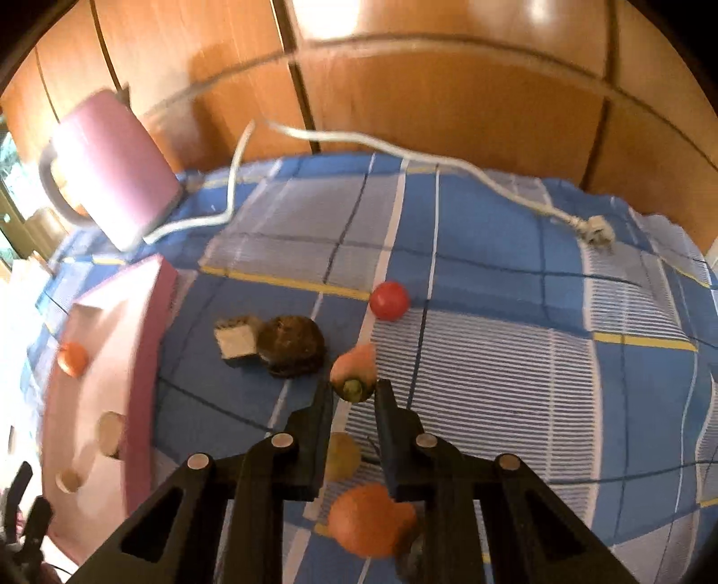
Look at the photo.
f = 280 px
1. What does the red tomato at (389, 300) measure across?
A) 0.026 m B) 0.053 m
A)
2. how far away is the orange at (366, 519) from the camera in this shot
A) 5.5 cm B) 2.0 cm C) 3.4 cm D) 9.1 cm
D)
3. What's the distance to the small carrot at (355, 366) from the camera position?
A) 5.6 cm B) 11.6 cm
B)
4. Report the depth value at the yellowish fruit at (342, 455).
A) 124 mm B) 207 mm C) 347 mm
A)
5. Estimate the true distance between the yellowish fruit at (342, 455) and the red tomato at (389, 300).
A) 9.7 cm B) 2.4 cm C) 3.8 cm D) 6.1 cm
A)
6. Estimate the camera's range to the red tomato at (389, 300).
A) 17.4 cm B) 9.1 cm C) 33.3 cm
A)
